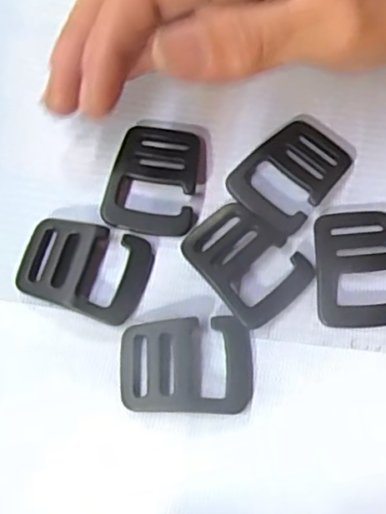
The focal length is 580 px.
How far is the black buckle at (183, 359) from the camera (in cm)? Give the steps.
Endpoints: (120, 365), (252, 365)
Real span ≈ 4.5 cm
Span in the image = 252 - 120 = 132 px
Depth = focal length · real span / span in the image = 580 · 4.5 / 132 = 19.8 cm
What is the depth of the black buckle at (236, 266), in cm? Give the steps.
Endpoints: (208, 216), (287, 306)
Real span ≈ 4.3 cm
Span in the image = √((287 - 208)² + (306 - 216)²) = 120 px
Depth = focal length · real span / span in the image = 580 · 4.3 / 120 = 20.8 cm
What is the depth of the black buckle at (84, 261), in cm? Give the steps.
Endpoints: (27, 245), (144, 289)
Real span ≈ 4.4 cm
Span in the image = √((144 - 27)² + (289 - 245)²) = 125 px
Depth = focal length · real span / span in the image = 580 · 4.4 / 125 = 20.4 cm
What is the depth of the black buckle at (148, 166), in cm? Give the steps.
Endpoints: (150, 127), (150, 235)
Real span ≈ 4.0 cm
Span in the image = 235 - 127 = 108 px
Depth = focal length · real span / span in the image = 580 · 4.0 / 108 = 21.5 cm
